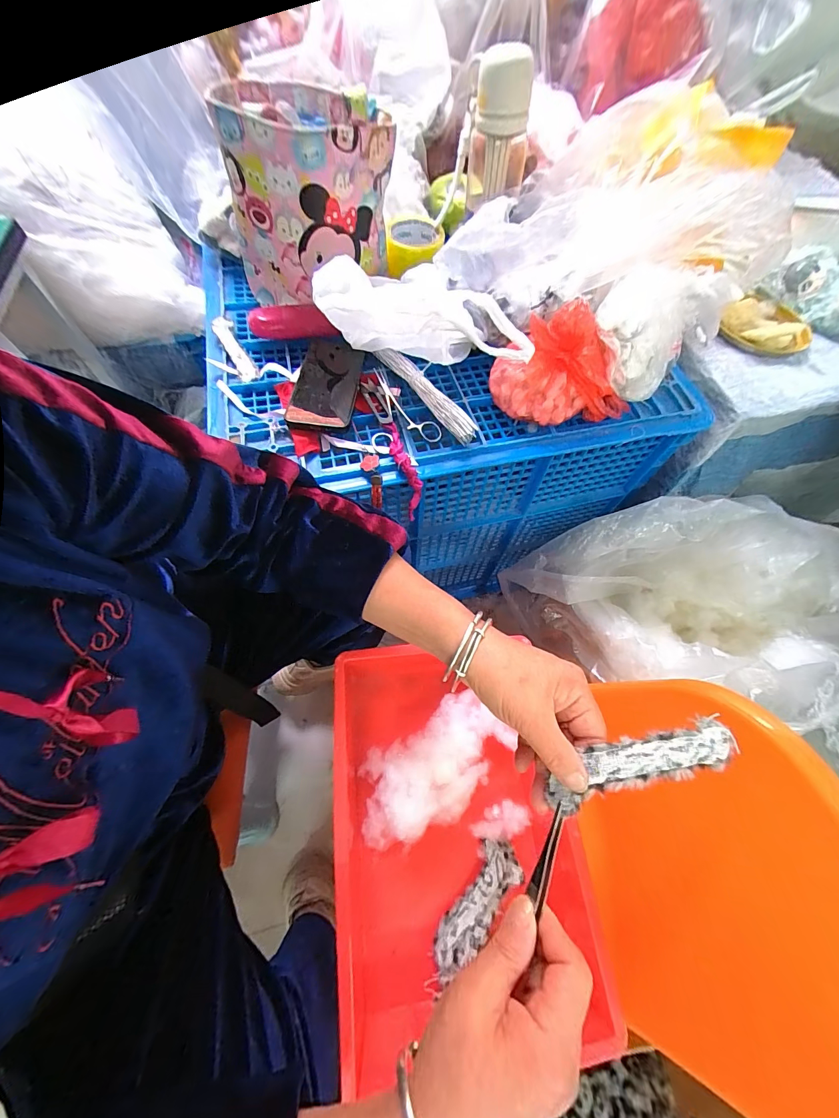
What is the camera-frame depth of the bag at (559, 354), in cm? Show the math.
Edge pixels: (494, 403), (627, 404)
True size across the view ≈ 16.0 cm
Size in pixels = sqrt((627 - 494)^2 + (404 - 403)^2) = 133 px
Focal length ≈ 370 px
Depth = focal length * true size / size in pixels = 370 * 16.0 / 133 = 44.5 cm
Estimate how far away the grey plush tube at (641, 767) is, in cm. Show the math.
Edge pixels: (545, 794), (733, 735)
True size across the view ≈ 13.5 cm
Size in pixels = sqrt((733 - 545)^2 + (794 - 735)^2) = 197 px
Depth = focal length * true size / size in pixels = 370 * 13.5 / 197 = 25.4 cm
